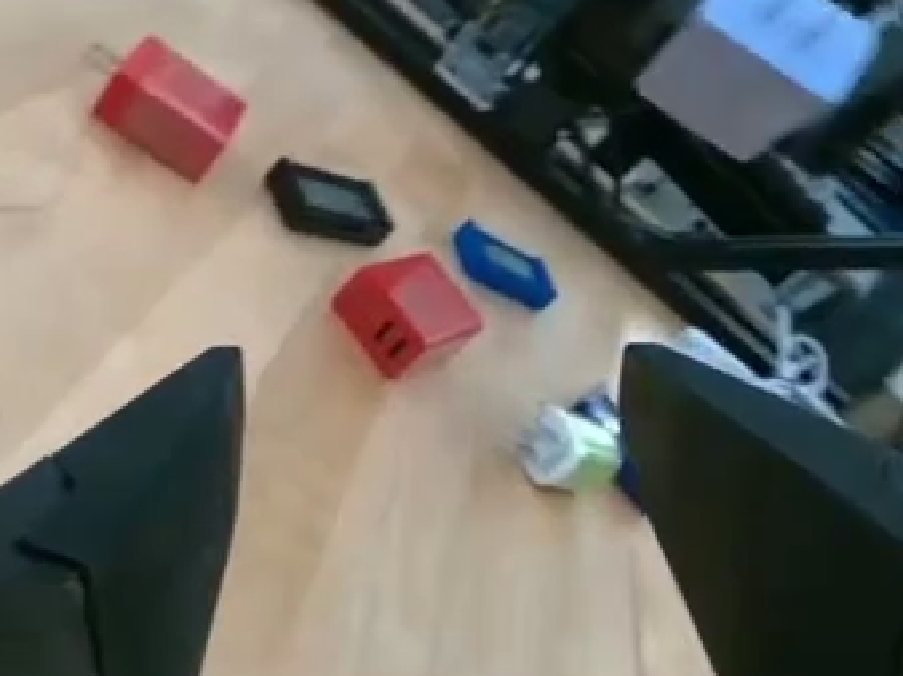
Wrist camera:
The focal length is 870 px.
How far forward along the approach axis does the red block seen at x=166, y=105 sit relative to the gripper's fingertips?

26.2 centimeters.

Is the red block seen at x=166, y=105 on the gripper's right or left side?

Left.

